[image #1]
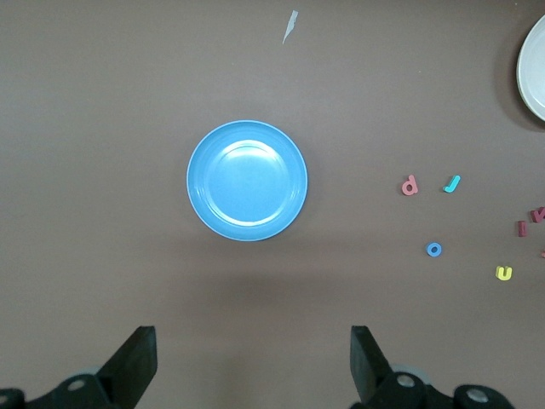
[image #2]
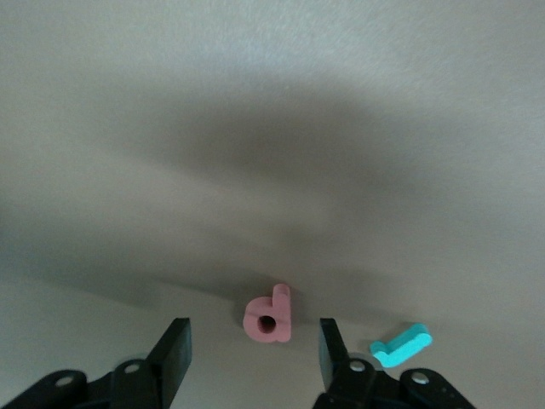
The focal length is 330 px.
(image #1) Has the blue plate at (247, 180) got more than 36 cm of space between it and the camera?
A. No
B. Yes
B.
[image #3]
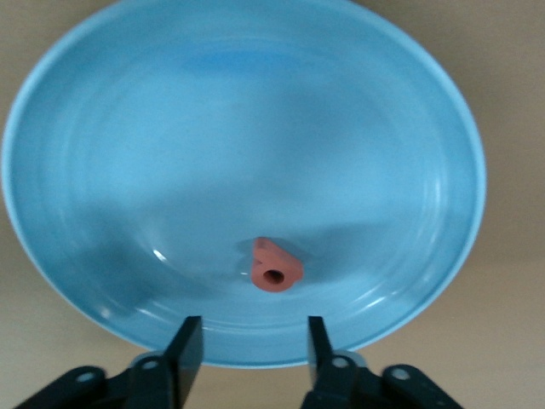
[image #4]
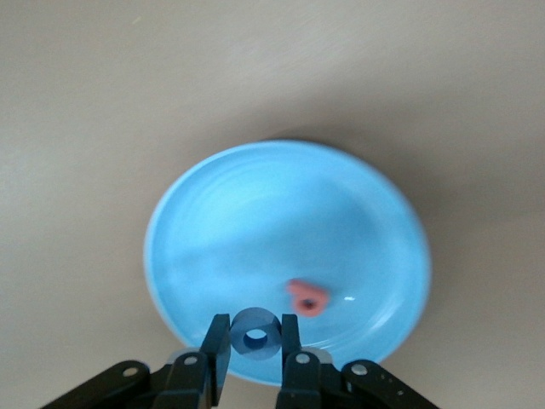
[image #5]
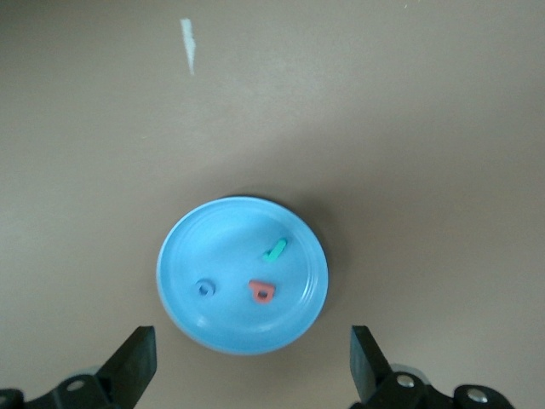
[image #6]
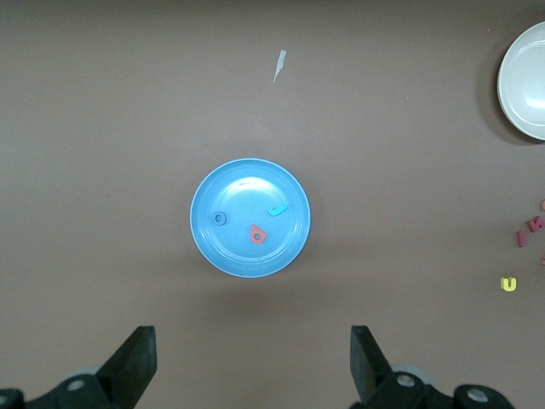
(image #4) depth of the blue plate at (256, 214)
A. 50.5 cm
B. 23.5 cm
B.
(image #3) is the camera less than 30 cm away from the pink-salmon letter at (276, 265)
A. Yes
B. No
A.
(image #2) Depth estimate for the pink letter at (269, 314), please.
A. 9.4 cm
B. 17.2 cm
B.
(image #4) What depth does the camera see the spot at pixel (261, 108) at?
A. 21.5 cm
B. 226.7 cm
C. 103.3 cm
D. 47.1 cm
A.
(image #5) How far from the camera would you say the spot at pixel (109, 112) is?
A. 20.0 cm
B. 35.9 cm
B.
